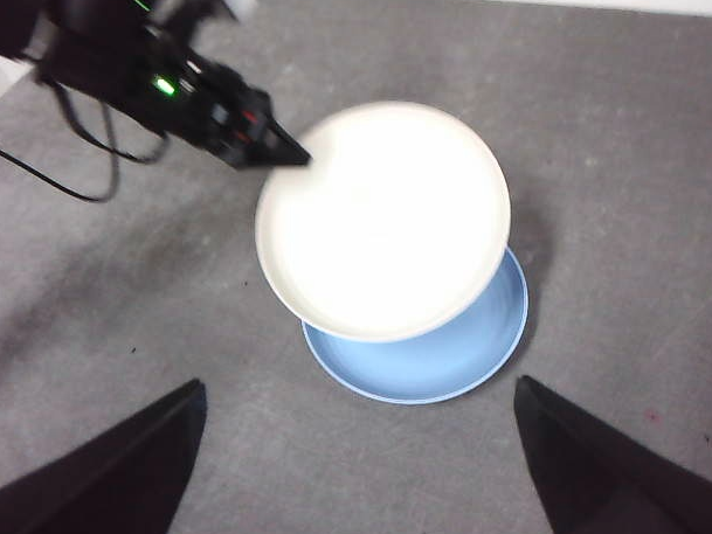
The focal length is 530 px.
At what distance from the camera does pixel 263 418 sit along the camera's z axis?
44.9cm

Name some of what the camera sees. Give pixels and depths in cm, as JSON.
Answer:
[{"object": "blue plate", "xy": [444, 352], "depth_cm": 45.1}, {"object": "white plate", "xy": [384, 219], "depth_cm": 41.5}]

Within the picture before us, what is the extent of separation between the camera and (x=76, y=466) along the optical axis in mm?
83

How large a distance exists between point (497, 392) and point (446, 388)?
4.3 cm

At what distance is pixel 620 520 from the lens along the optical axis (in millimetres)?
81

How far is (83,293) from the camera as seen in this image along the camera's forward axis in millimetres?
556

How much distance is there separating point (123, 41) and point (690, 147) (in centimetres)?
52.4

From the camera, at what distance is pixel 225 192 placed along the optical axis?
0.602 m

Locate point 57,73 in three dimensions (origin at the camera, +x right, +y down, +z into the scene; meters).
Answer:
(-0.179, -0.117, 0.320)

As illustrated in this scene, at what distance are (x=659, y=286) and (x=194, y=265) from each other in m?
0.441

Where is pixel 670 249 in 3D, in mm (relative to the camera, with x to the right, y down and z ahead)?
(283, -16, 474)

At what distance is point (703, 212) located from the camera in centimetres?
49.0

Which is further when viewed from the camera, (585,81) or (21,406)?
(585,81)

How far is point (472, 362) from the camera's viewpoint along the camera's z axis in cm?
43.8

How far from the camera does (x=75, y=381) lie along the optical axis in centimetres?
50.0

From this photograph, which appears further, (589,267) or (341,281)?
(589,267)

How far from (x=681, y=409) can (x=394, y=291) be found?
235 millimetres

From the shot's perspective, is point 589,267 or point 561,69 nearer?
point 589,267
